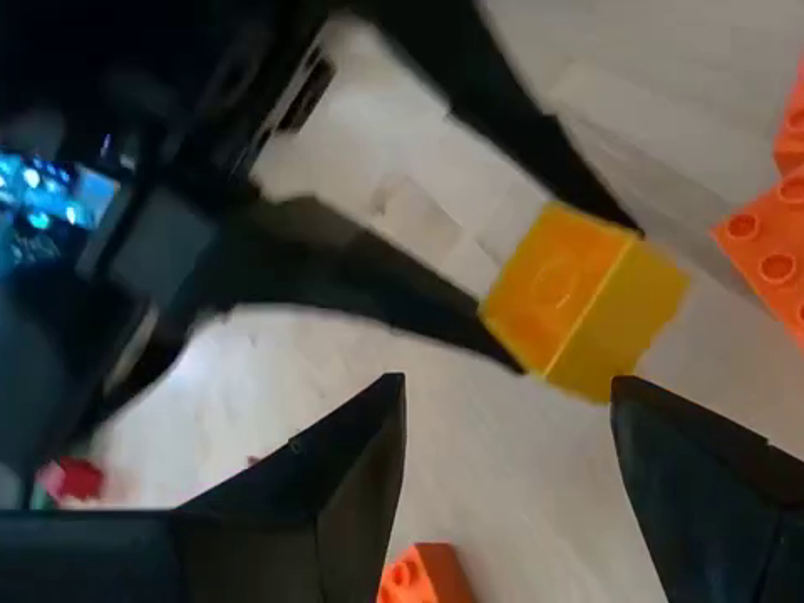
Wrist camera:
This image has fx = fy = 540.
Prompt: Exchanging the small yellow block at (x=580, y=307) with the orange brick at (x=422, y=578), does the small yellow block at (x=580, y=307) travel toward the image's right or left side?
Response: left

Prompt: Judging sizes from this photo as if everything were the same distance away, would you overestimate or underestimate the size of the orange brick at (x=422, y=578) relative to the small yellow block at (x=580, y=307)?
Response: underestimate

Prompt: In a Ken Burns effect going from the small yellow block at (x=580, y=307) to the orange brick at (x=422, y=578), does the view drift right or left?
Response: left

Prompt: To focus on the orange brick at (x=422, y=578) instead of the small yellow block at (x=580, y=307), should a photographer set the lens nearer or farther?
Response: farther

